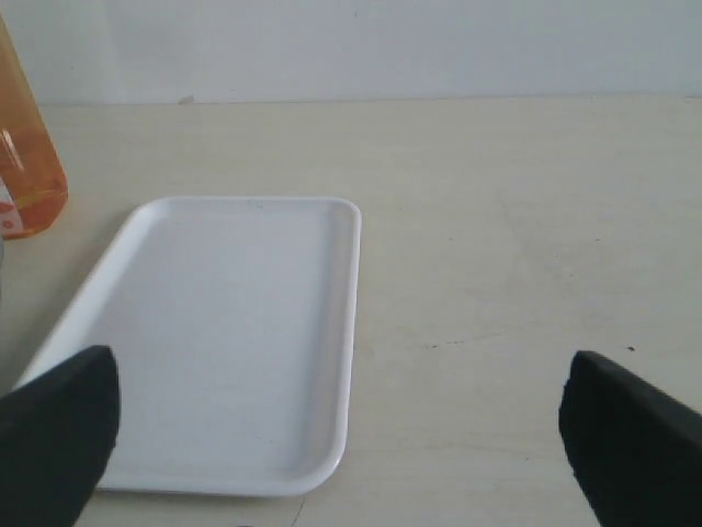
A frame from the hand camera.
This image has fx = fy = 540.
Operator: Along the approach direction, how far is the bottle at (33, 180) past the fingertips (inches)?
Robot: 13.2 inches.
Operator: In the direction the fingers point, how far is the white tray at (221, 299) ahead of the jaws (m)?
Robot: 0.247 meters.
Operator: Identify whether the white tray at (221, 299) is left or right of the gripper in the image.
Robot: Left.
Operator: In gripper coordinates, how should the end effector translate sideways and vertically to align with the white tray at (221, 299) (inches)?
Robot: Left by 3.5 inches / down by 4.0 inches.
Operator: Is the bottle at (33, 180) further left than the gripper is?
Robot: Yes.
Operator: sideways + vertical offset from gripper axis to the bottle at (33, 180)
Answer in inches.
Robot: Left by 10.0 inches / down by 1.5 inches.
